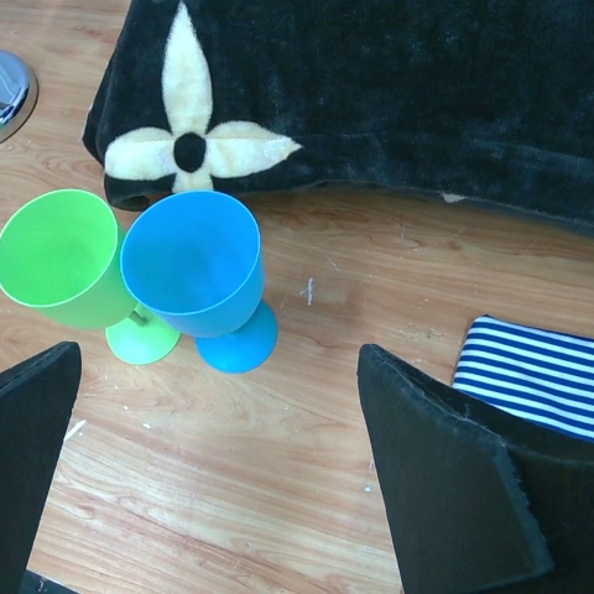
Relative to the gripper, the green cup at pixel 58,248 is on the left.
Of the blue cup at pixel 193,253 and the striped cloth at pixel 572,384, the one the claw is nearest to is the blue cup.
From where the picture was taken, the green cup at pixel 58,248 is about 35.1 centimeters away.
